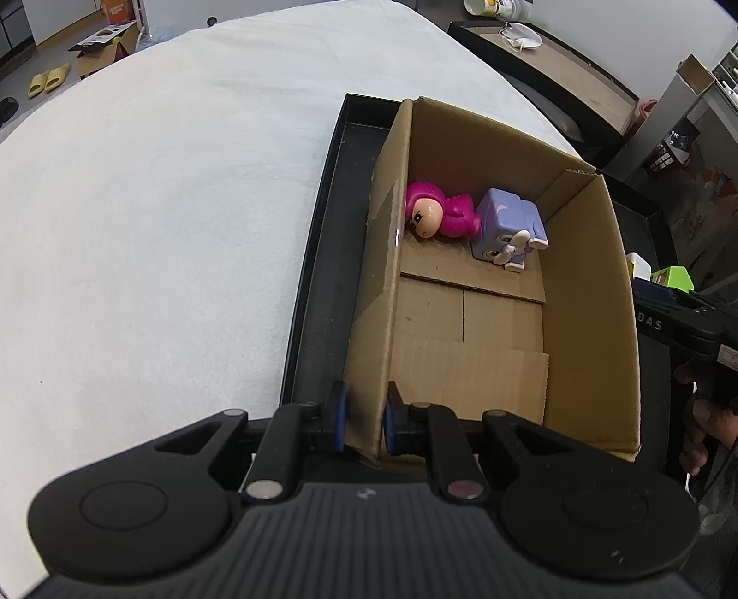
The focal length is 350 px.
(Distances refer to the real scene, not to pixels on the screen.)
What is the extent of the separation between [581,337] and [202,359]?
257mm

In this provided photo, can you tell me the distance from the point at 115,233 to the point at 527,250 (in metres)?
0.331

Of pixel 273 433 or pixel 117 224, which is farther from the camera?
pixel 117 224

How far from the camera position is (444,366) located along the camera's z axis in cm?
22.0

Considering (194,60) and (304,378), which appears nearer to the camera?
(304,378)

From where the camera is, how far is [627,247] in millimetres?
309

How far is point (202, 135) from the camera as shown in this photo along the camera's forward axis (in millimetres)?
274

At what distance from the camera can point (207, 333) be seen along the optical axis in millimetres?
214

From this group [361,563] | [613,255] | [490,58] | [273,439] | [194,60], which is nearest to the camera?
[361,563]

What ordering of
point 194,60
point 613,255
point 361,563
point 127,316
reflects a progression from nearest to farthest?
1. point 361,563
2. point 613,255
3. point 127,316
4. point 194,60

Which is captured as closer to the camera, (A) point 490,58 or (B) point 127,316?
(B) point 127,316

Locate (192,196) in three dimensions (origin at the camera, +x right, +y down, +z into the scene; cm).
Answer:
(-14.5, -9.3, 24.9)

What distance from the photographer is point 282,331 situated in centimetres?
22.3

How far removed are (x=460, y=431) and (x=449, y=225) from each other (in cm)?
17.5

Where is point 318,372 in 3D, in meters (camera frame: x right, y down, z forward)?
(-0.030, 0.041, 0.216)

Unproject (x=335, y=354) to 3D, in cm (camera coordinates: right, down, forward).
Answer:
(-2.0, 3.0, 22.2)

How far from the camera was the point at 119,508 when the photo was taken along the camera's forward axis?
0.043 meters

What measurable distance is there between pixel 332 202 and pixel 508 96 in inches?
12.30

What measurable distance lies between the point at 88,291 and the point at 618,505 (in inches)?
12.49

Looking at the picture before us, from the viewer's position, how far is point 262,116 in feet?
0.957

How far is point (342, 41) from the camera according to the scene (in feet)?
1.190

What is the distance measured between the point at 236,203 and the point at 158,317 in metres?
0.108

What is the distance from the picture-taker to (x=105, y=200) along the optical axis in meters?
0.236
